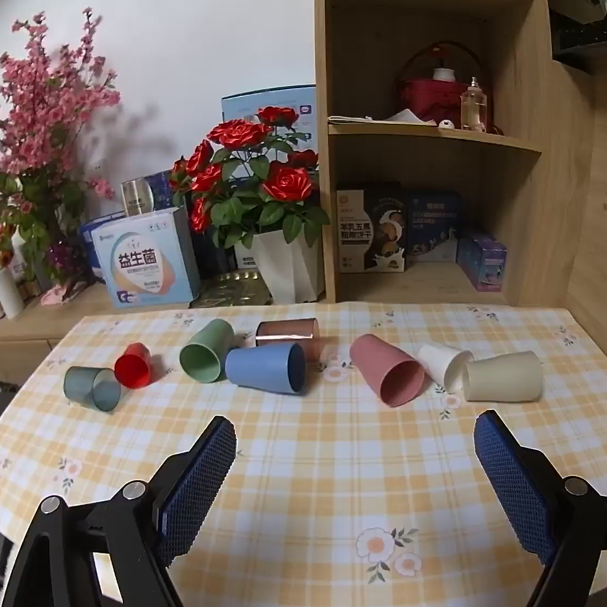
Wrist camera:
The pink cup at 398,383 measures 2.5 inches across.
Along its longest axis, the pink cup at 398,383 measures 4.6 inches.
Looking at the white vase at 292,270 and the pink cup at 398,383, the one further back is the white vase.
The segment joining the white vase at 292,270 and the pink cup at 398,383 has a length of 13.1 inches.
